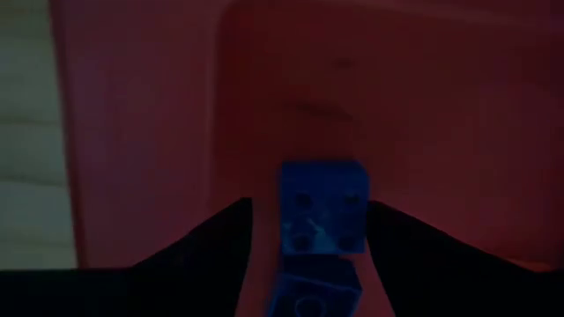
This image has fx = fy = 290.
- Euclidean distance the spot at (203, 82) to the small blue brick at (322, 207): 0.066m
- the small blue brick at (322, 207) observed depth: 0.104m
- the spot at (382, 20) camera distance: 0.104m
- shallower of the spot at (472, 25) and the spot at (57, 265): the spot at (472, 25)
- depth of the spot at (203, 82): 0.112m
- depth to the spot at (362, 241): 0.108m
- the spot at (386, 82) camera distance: 0.111m
